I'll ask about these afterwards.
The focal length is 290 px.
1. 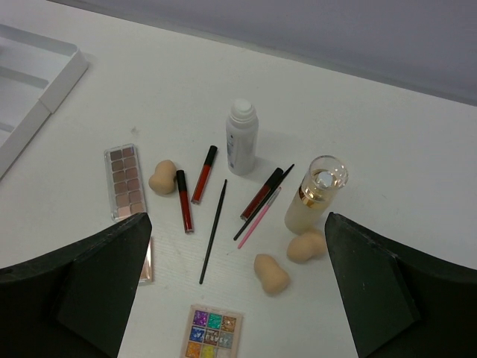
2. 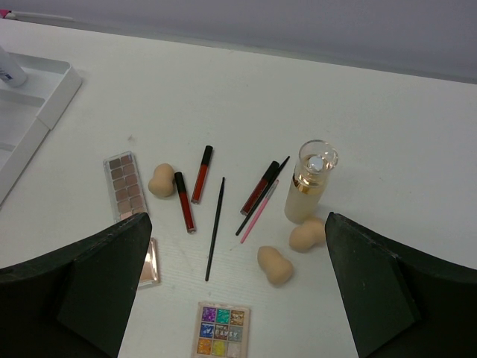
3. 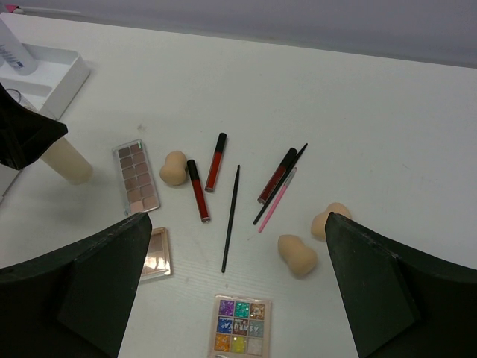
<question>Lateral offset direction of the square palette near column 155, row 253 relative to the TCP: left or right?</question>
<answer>left</answer>
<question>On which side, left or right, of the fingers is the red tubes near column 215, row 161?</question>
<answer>left</answer>
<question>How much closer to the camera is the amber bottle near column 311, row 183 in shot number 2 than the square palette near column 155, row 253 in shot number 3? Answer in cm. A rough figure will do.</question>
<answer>7</answer>
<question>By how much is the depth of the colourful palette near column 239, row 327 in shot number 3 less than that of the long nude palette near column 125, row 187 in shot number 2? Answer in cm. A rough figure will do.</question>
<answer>14</answer>
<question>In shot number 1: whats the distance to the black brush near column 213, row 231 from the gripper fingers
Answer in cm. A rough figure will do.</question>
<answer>30</answer>
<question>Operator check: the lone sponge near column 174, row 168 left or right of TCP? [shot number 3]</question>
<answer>left</answer>
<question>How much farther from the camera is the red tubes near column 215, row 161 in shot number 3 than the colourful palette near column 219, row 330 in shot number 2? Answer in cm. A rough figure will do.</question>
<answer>7</answer>
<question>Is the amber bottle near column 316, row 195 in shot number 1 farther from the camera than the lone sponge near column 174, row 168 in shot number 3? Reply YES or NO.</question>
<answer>NO</answer>
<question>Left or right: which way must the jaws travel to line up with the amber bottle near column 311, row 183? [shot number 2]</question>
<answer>right</answer>
